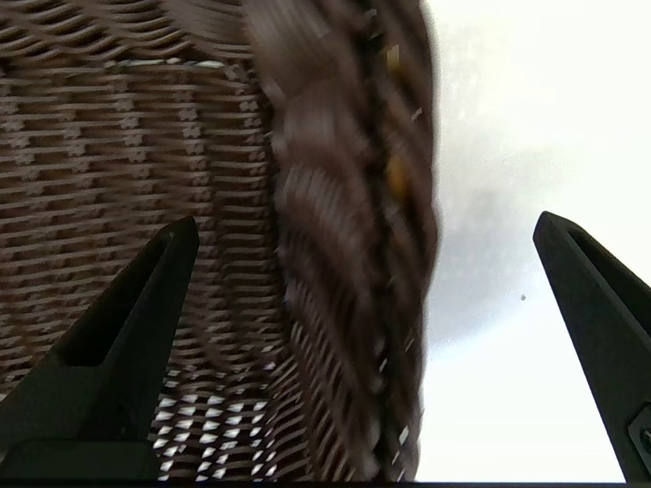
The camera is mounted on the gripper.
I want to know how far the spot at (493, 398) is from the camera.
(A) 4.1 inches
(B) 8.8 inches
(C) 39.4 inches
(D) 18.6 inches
(B)

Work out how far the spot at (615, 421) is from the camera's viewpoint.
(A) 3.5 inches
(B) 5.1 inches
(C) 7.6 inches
(A)

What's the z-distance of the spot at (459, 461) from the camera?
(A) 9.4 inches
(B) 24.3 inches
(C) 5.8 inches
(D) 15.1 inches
(A)

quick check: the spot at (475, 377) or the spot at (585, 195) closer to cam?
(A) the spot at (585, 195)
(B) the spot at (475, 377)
(A)

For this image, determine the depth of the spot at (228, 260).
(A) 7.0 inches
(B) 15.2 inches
(A)

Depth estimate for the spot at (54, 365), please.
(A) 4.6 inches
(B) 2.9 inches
(B)

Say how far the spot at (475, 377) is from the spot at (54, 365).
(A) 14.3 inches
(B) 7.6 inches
(B)

